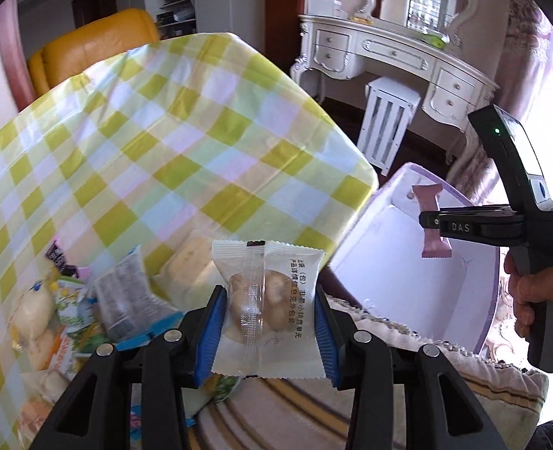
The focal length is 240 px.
Is it the case that the checked table near <161, 140> lies farther from the camera than the pink packet near <430, 199>? Write 1 for yes and 0 for no.
=> 1
Depth comparison between the box near <381, 270> and the striped cushion near <306, 418>: which is farther?
=> The box is more distant.
What's the depth of the surface at <301, 291> in this frame, in mm? No need to be exact.
=> Close to 106mm.
Tell me whether the surface at <409, 363> is closer to the camera than the surface at <341, 91>. Write 1 for yes and 0 for no.
=> 1
Depth reading at the surface at <273, 83>, in mm? No need to be exact.
=> Approximately 312mm.
